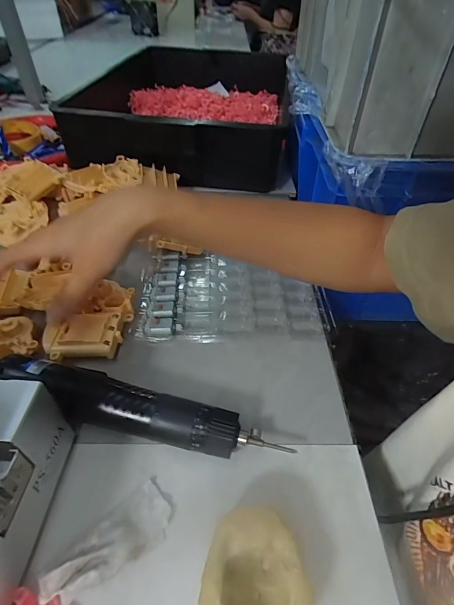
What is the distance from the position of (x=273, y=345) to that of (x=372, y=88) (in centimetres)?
23.8

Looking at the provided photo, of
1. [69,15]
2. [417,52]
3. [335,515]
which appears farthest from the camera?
[69,15]

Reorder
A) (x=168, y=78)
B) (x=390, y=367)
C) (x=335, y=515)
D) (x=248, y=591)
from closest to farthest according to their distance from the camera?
(x=248, y=591), (x=335, y=515), (x=390, y=367), (x=168, y=78)

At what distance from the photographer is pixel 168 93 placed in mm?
839

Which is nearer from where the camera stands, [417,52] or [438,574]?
[438,574]

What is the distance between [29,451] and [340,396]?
0.232 m

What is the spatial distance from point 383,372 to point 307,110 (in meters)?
0.409

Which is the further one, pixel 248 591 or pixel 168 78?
pixel 168 78

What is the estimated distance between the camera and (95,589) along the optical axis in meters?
0.206

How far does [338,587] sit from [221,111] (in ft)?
2.786

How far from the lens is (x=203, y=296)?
1.259 feet

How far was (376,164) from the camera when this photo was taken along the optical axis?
0.318 m

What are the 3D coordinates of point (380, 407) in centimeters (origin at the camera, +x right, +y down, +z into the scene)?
(27.4, 18.7, 61.5)

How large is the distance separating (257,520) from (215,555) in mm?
30

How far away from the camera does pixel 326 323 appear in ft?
1.157

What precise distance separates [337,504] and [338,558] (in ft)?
0.100

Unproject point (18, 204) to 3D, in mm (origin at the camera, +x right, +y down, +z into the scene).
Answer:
(-279, -131, 462)

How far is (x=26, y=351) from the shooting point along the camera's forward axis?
0.309 metres

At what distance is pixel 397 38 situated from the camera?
0.258m

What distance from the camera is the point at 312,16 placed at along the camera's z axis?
0.501m

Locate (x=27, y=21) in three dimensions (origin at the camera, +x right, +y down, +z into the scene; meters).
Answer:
(-0.954, -1.343, 1.648)

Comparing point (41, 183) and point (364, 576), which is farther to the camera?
point (41, 183)

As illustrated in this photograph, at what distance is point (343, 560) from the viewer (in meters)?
0.218
